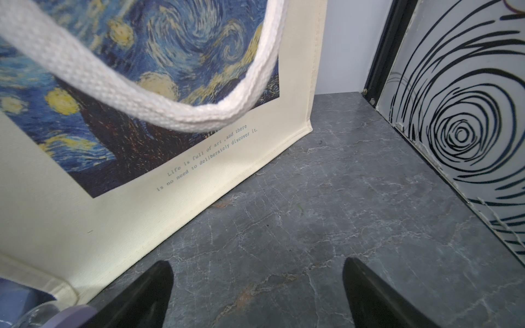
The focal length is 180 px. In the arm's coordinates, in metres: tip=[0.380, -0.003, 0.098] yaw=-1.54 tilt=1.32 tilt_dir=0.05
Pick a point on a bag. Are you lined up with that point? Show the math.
Bag: pixel (106, 180)
Spot straight below the gripper: (265, 315)
Offset right in the image ≈ -0.130 m
Offset up in the image ≈ 0.068 m
Image right, in the arm's axes = (cos(yaw), sin(yaw)) = (cos(-1.54), sin(-1.54)) = (0.031, -1.000)
Image up, in the arm's axes = (-sin(yaw), cos(yaw)) = (1.000, 0.031)
Move = offset right * image right + offset up * image up = -0.130 * (0.031, -1.000) + 0.068 * (1.000, 0.031) = (0.064, 0.132) m
Target = tip + move = (0.380, -0.003) + (0.064, 0.132) = (0.444, 0.129) m
Distance to move = sqrt(0.064^2 + 0.132^2) = 0.147 m
Lined up (within 0.02 m)? 0.147 >= 0.02, so no
